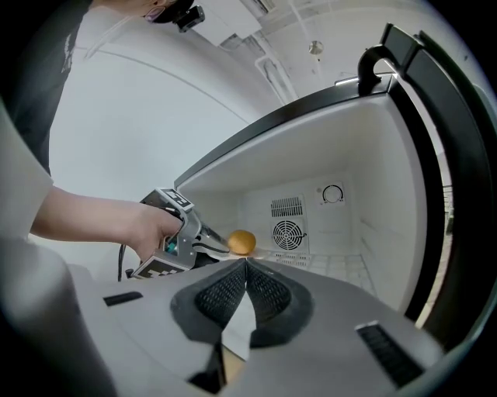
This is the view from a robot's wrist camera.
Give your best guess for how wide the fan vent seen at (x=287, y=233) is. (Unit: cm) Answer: Just about 7.9 cm.
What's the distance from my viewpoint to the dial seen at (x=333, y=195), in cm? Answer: It's about 22.4 cm away.
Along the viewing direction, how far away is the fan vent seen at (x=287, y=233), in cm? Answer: That's 28.4 cm.
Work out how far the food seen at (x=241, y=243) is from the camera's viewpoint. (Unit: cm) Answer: Close to 24.8 cm.
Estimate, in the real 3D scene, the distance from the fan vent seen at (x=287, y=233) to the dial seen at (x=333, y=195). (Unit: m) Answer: approx 0.144 m
